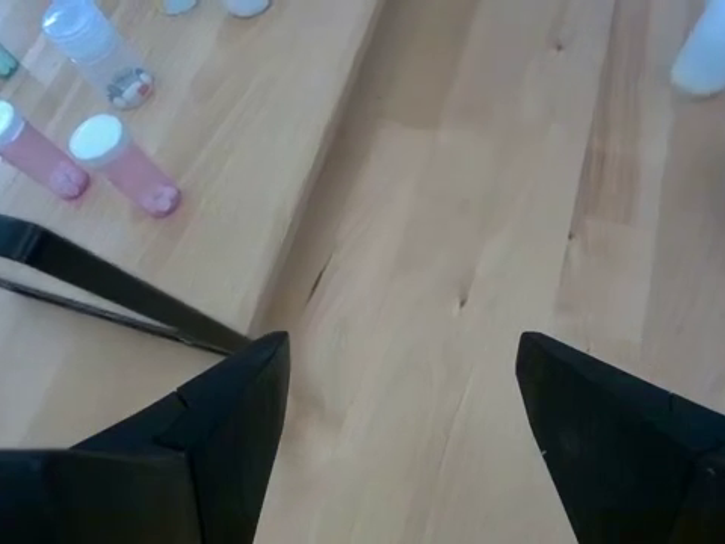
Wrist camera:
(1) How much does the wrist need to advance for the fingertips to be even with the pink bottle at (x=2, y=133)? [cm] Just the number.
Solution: 16.0
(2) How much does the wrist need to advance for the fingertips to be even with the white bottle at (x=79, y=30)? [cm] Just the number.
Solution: 20.5
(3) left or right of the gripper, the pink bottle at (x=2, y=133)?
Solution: left
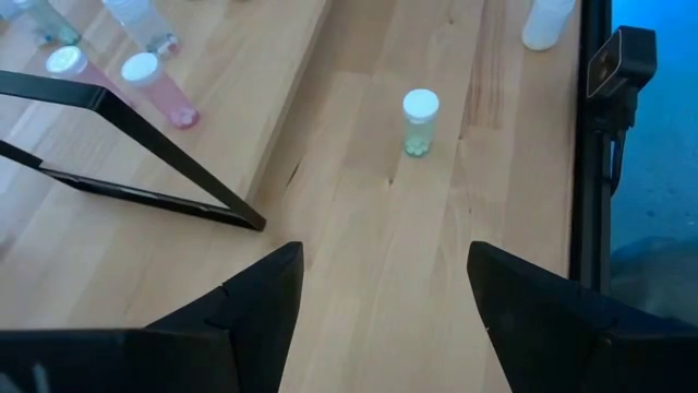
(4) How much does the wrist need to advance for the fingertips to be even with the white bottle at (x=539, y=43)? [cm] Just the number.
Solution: 27.3
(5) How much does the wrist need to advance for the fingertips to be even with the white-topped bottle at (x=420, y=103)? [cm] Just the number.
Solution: 17.4
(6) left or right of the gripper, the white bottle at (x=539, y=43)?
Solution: right
